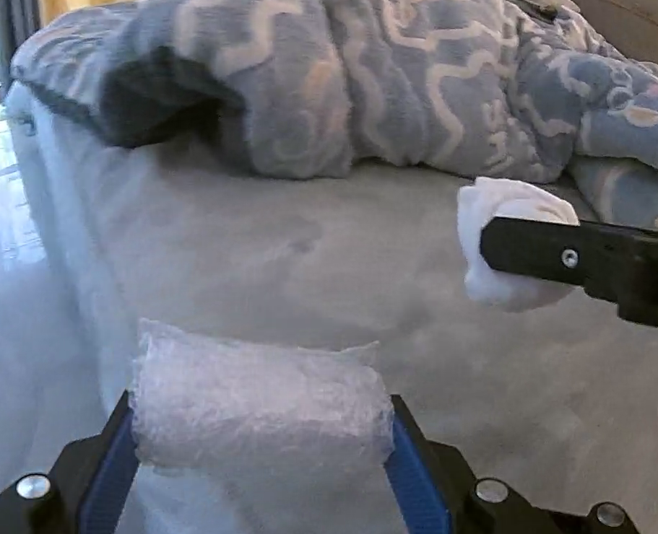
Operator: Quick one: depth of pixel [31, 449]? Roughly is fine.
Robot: About 53 centimetres from the camera.
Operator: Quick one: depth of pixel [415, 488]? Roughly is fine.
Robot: About 9 centimetres from the camera.
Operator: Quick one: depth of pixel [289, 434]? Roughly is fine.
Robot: About 10 centimetres from the camera.
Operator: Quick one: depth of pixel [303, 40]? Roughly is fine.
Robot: About 30 centimetres from the camera.
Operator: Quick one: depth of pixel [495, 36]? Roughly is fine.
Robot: About 47 centimetres from the camera.
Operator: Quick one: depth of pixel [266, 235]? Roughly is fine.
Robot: About 30 centimetres from the camera.
